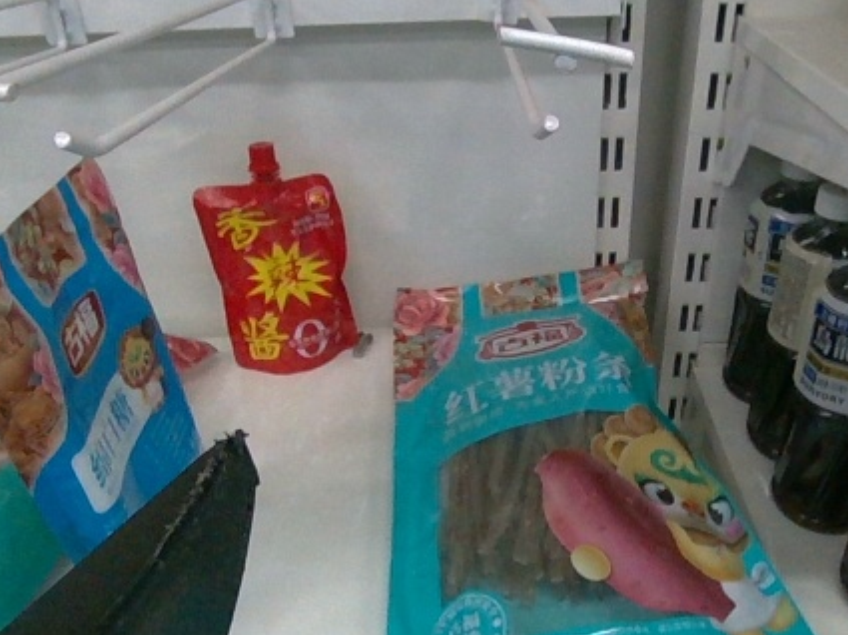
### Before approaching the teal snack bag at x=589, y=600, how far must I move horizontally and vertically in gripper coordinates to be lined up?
Right by 32 mm, then down by 244 mm.

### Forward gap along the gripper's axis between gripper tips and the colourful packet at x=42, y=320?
Approximately 201 mm.

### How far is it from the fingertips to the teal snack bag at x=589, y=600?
Approximately 300 mm.

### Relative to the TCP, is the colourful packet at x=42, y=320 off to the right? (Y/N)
N.

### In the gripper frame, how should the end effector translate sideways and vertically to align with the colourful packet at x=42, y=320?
Left by 196 mm, then down by 107 mm.

